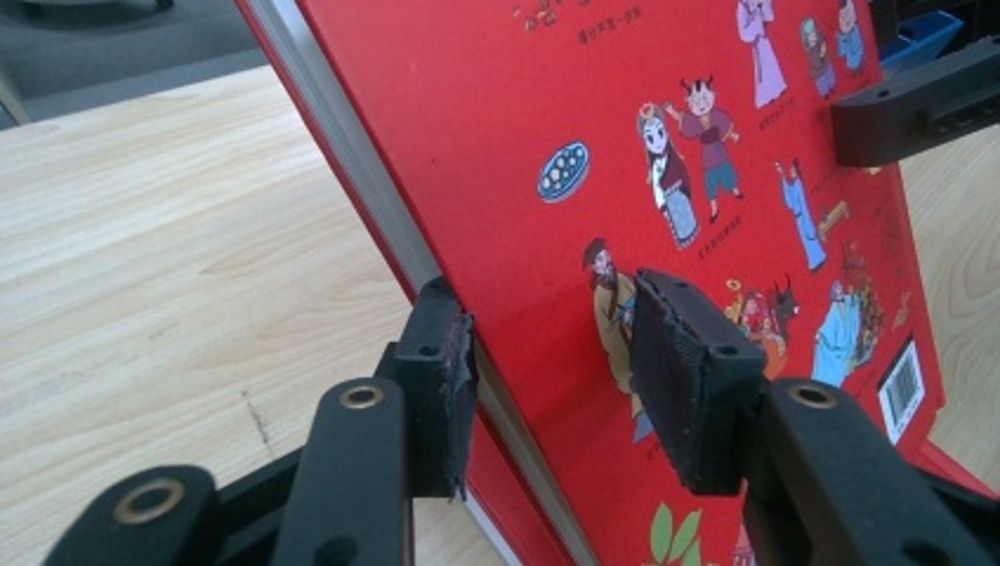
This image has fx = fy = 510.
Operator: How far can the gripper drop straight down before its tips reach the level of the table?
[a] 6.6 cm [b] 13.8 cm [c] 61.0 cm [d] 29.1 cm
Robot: [b]
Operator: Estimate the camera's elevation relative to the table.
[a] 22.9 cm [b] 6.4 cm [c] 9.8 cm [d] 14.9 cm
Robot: [a]
